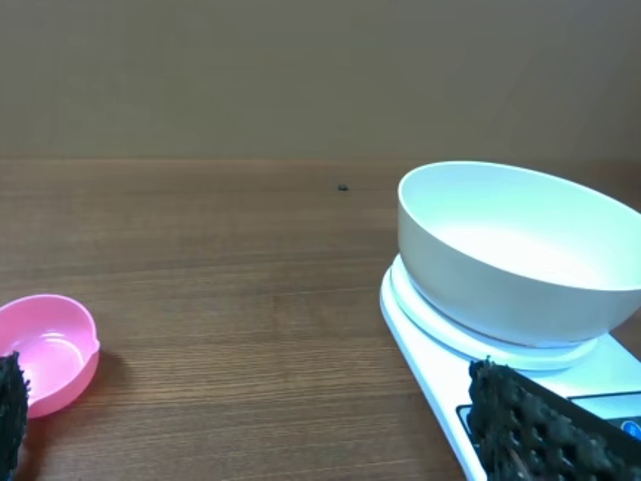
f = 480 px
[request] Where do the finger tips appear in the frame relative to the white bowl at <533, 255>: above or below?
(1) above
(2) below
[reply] 2
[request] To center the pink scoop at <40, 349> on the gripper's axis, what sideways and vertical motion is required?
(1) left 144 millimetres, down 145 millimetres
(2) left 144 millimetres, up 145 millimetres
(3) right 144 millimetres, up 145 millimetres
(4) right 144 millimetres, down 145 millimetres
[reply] 1
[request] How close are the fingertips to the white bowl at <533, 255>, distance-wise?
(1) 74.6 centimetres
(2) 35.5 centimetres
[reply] 2
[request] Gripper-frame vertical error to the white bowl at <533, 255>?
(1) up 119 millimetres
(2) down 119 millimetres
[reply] 2
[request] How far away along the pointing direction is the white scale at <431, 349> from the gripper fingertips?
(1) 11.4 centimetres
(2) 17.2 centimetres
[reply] 2
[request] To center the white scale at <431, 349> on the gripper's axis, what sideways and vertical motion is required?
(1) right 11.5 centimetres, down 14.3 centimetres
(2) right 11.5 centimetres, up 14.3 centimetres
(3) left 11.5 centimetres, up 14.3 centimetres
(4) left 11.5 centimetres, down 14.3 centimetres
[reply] 1
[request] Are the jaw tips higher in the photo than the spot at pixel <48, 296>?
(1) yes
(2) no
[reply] 2
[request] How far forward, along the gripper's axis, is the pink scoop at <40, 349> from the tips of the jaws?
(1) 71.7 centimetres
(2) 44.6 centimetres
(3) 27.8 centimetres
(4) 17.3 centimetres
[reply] 4
